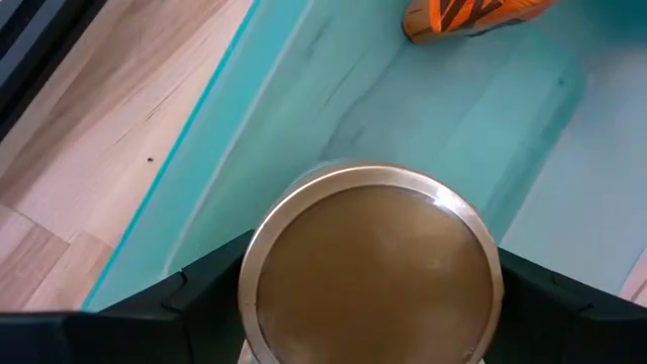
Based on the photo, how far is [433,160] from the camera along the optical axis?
189 millimetres

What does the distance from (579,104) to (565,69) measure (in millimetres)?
24

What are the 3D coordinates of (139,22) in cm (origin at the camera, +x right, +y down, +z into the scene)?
(-9.4, -8.1, 16.2)

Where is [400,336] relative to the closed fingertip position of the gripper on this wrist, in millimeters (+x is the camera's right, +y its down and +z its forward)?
(8, 17, -32)

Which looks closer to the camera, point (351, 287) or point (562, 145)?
point (351, 287)

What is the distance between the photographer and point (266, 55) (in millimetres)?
171

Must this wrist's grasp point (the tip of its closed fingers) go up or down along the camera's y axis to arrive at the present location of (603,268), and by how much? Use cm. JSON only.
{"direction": "down", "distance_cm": 3.6}

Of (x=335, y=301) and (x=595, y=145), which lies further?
(x=595, y=145)

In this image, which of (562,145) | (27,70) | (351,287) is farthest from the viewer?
(562,145)

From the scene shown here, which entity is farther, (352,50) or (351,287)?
(352,50)

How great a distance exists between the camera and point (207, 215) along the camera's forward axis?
0.576 feet

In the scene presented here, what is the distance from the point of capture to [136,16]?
0.16 m

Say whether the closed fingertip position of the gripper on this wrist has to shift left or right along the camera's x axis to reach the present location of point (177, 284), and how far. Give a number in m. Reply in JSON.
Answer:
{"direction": "left", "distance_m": 0.041}

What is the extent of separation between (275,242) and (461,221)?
4.4 centimetres

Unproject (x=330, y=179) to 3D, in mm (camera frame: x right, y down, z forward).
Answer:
(1, -1, 75)

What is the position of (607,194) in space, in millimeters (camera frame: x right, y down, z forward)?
(180, 6, 208)

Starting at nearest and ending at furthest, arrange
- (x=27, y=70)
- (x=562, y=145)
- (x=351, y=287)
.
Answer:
(x=351, y=287) → (x=27, y=70) → (x=562, y=145)

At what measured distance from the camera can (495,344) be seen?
8.0cm

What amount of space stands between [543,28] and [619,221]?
13.4cm

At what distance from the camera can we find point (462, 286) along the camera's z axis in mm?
77

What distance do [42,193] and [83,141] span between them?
0.110 ft

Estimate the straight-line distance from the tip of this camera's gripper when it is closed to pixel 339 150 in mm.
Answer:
82

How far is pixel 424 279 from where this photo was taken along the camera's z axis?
7.7 cm

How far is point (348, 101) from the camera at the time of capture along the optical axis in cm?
17.9

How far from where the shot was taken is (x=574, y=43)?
19.4 cm

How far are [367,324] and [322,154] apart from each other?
115 mm
